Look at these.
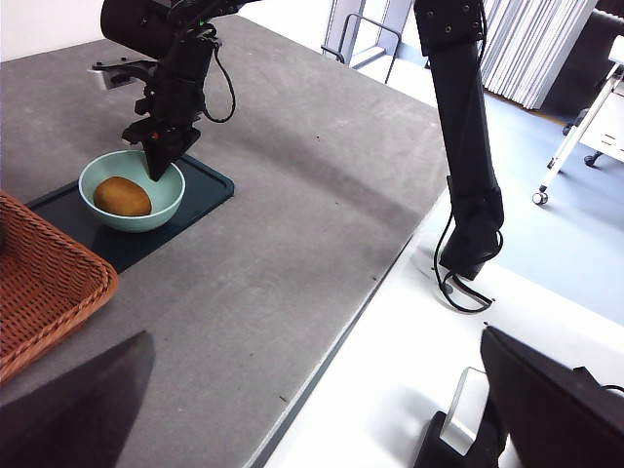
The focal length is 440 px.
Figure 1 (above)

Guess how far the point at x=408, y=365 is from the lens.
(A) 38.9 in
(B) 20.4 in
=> B
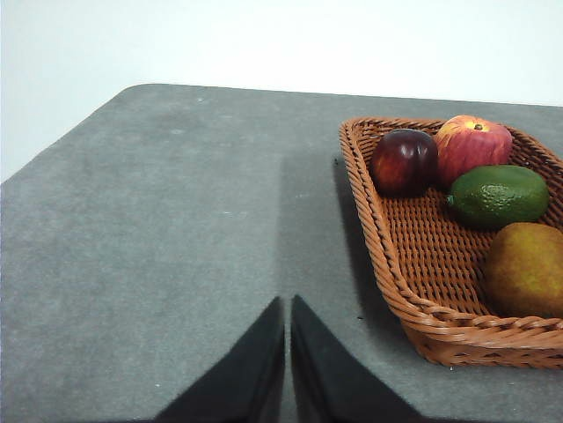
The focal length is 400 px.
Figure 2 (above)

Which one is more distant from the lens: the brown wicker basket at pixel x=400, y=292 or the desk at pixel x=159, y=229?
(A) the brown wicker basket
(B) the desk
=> B
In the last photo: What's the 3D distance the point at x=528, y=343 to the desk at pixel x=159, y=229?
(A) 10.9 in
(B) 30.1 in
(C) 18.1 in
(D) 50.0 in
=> A
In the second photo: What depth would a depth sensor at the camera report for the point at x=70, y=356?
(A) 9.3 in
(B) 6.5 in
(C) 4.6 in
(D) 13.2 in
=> A
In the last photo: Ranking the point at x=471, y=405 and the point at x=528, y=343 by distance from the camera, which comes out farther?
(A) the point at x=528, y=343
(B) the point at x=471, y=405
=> B
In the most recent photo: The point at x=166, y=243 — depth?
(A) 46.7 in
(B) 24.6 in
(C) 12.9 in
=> C
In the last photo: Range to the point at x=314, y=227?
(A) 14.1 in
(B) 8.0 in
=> A
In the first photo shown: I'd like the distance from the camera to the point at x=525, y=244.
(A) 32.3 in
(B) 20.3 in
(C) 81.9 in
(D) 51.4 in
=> C
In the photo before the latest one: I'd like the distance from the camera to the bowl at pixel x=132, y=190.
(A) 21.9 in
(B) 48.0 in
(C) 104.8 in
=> A
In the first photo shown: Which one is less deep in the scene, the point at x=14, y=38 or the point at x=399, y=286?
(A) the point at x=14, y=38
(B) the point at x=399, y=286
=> B
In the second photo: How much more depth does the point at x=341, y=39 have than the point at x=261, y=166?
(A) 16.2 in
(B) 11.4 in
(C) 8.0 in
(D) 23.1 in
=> C
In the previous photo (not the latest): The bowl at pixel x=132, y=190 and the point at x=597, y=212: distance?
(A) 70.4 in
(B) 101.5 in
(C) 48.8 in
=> B
